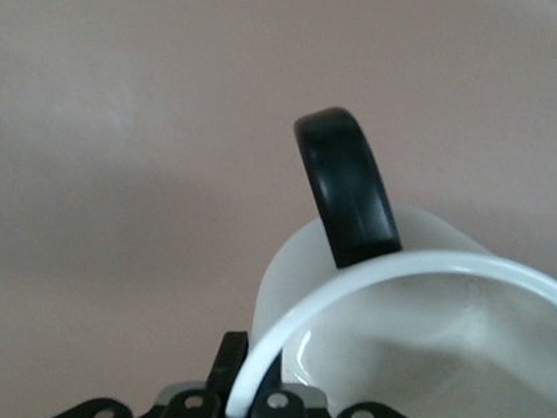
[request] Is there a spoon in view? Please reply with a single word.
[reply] No
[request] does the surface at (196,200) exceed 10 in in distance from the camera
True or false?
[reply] True
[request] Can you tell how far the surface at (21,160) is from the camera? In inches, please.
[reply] 16.3 in
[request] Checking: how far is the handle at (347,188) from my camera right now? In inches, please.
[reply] 4.7 in
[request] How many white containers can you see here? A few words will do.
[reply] Just one
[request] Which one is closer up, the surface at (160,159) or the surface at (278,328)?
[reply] The surface at (278,328)
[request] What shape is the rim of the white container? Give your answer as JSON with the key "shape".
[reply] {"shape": "round"}
